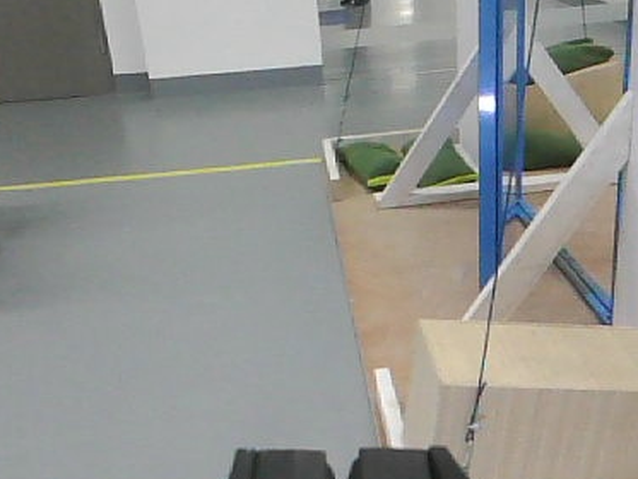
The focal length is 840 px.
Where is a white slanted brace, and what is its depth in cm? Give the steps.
Position in the image: (604, 158)
Edges: (496, 306), (630, 120)
Apparent span = √((630 − 496)² + (306 − 120)²) = 229 px
Real span ≈ 46.8 cm
Distance = focal length × real span ÷ apparent span = 840 × 46.8 ÷ 229 = 171.7 cm
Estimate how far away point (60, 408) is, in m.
1.93
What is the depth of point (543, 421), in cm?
128.5
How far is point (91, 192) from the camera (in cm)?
337.8
